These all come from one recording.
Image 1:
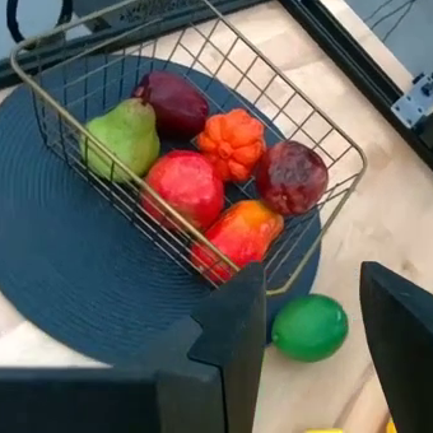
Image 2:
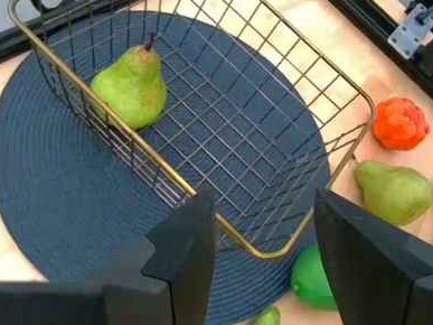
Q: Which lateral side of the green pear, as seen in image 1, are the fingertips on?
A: Right
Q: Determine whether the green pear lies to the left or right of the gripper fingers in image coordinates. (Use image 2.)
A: Right
